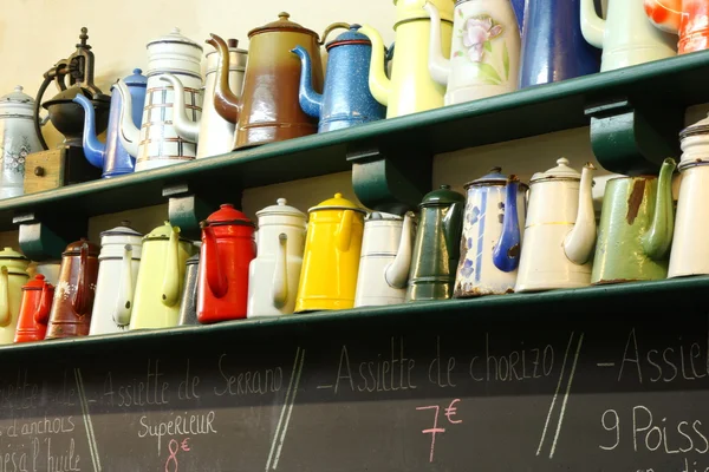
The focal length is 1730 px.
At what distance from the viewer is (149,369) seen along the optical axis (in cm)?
414

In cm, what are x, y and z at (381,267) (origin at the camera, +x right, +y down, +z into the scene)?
(5, 6, 324)

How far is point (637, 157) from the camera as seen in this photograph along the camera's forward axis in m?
2.75

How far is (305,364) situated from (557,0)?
42.3 inches

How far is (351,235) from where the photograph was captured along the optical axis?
3.37m

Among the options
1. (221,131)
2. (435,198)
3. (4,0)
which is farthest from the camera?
(4,0)

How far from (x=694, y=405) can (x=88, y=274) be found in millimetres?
1734

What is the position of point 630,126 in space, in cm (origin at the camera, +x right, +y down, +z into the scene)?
(43, -17, 273)

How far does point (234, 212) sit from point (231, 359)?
421 millimetres

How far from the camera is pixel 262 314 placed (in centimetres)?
340

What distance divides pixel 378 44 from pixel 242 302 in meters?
0.59

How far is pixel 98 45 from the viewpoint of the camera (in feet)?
15.8

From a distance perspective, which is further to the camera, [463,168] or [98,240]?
[98,240]

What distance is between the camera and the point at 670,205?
8.65 feet

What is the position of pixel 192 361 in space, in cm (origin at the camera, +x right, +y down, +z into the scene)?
(-38, 29, 402)

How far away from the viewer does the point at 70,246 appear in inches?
163

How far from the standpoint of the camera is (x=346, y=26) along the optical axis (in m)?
3.65

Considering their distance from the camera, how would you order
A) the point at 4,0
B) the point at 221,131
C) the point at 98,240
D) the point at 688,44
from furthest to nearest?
1. the point at 4,0
2. the point at 98,240
3. the point at 221,131
4. the point at 688,44

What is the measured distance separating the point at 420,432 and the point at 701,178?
98 cm

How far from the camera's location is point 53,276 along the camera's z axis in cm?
438

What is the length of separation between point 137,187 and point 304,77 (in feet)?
1.84

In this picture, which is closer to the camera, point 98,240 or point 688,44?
point 688,44
